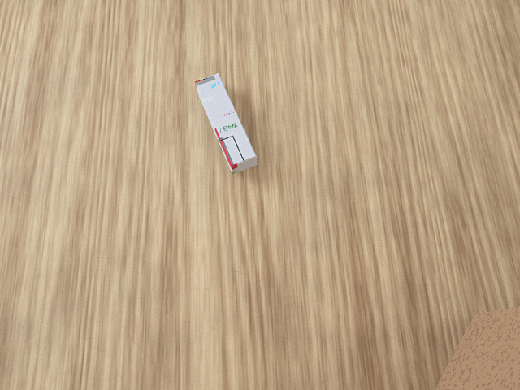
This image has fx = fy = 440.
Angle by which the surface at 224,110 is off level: 0°
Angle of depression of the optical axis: 70°
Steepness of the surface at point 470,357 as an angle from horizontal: 90°
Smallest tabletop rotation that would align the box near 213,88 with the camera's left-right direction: 67°
